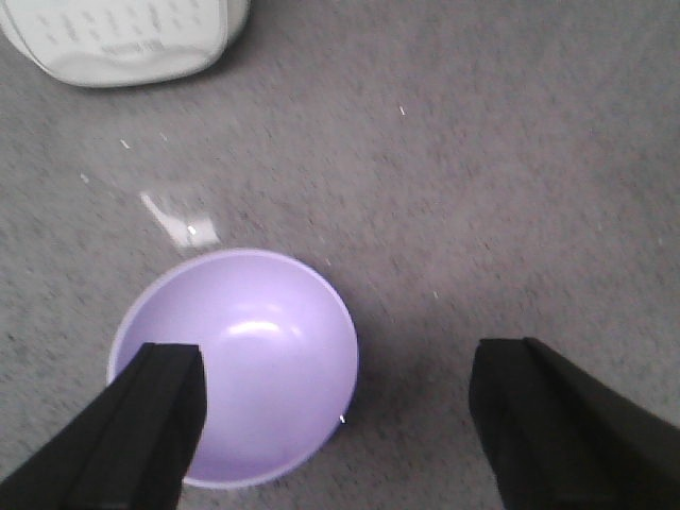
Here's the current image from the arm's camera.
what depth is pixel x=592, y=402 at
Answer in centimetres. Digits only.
8.6
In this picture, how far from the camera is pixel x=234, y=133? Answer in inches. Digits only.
17.5
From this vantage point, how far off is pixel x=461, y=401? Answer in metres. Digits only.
0.349
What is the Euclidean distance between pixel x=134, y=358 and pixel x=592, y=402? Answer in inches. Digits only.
3.3
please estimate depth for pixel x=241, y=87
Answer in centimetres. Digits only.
47.1
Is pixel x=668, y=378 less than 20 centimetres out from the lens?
no
